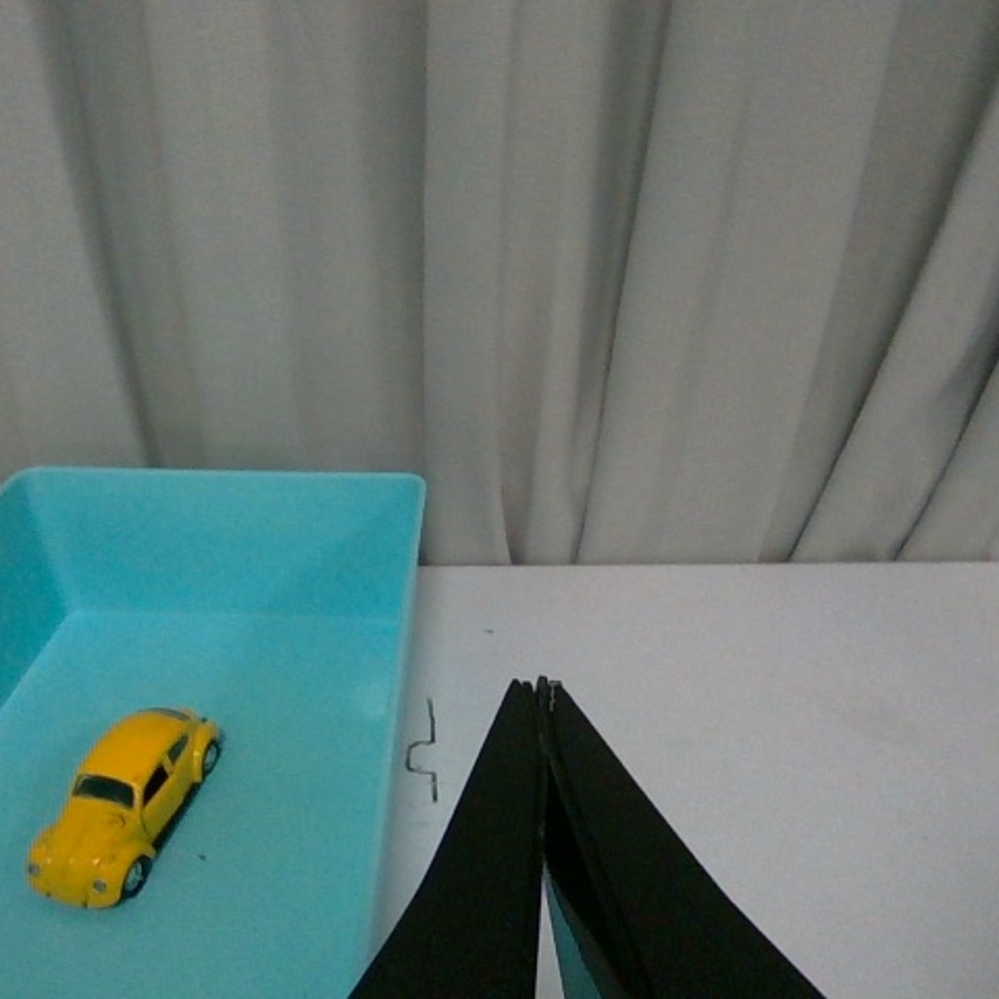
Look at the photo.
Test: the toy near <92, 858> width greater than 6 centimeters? No
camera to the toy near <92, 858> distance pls ~0.343 meters
